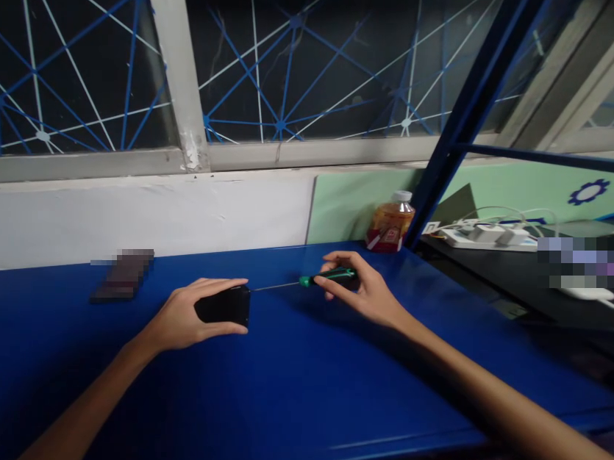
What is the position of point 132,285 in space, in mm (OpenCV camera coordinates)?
(-325, 142, 370)

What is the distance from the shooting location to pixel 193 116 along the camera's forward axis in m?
0.358

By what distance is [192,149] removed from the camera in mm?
399

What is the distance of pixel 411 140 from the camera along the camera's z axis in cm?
62.1

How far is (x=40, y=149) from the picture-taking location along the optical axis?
0.991ft

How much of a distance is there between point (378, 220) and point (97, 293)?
1.906ft

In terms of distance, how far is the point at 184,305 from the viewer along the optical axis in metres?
0.254

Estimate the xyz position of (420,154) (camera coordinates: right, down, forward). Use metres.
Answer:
(0.271, -0.254, 0.643)

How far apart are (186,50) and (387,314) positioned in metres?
0.571

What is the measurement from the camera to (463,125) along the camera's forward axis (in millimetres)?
460

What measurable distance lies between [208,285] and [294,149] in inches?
17.07

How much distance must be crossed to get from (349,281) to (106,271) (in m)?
0.429

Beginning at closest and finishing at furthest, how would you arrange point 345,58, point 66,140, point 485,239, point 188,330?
point 188,330 → point 66,140 → point 345,58 → point 485,239

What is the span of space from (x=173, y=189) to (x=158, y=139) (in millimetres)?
149

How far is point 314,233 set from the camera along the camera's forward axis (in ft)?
1.930

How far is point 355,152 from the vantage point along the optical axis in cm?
58.3

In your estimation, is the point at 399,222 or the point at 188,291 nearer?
the point at 188,291

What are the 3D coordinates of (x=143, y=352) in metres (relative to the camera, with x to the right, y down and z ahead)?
(-0.172, 0.172, 0.221)

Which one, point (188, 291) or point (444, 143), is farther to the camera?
point (444, 143)

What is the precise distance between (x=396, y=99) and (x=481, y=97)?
162mm

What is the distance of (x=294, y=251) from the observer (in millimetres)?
602

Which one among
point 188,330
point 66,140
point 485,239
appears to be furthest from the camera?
point 485,239

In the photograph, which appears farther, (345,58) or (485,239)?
(485,239)
